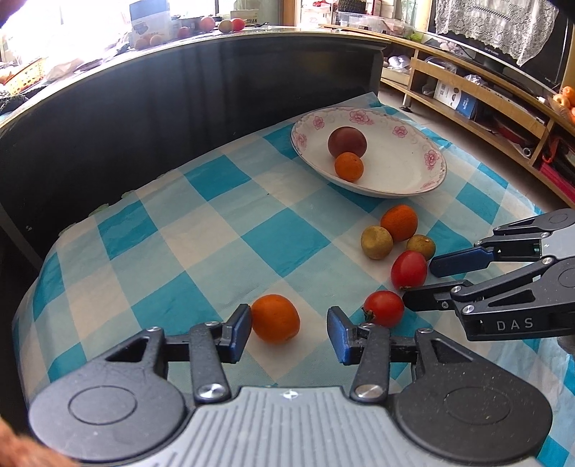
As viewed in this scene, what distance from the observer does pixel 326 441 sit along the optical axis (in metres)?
0.044

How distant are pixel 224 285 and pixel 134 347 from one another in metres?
0.121

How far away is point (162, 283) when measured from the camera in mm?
196

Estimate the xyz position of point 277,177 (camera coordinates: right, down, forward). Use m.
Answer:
(-0.012, -0.077, 0.279)

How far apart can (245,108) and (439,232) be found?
0.274m

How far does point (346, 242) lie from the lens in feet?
0.751

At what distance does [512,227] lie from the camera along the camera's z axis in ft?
0.512

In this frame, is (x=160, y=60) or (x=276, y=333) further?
(x=160, y=60)

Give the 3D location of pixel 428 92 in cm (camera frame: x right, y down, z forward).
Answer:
(70.3, -78.7, 103.3)

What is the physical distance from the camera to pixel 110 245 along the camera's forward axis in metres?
0.214

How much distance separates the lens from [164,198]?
254 mm

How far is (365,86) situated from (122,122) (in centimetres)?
38.4

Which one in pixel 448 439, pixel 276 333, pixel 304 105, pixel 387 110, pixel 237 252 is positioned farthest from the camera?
pixel 387 110

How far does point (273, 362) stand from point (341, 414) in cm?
12.1

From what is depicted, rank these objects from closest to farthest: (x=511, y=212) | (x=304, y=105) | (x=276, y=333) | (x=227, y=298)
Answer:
1. (x=276, y=333)
2. (x=227, y=298)
3. (x=511, y=212)
4. (x=304, y=105)

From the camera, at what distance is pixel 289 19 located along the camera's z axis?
190.3 cm

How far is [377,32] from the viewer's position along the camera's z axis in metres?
1.089

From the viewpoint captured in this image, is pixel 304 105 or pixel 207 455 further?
pixel 304 105

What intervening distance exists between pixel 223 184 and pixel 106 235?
134 millimetres

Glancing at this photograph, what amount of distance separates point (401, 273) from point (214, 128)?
0.273 meters

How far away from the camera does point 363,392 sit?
0.197 feet

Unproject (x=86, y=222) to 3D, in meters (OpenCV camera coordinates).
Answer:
(-0.219, -0.029, 0.228)

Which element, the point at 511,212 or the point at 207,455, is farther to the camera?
the point at 511,212
